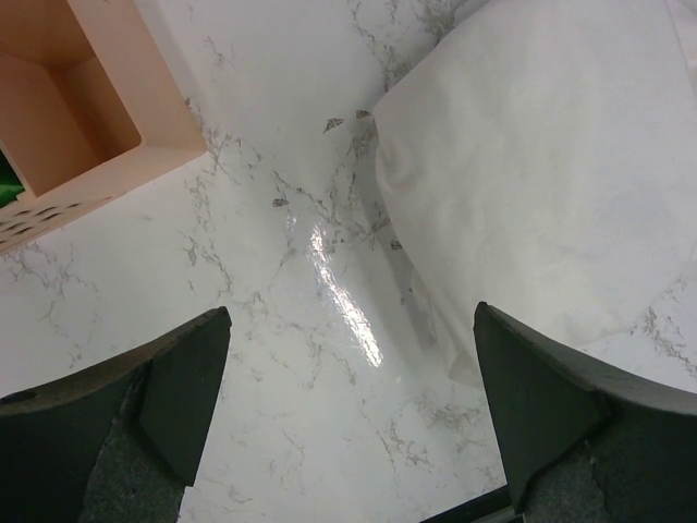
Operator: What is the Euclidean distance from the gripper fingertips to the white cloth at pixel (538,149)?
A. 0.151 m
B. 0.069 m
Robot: A.
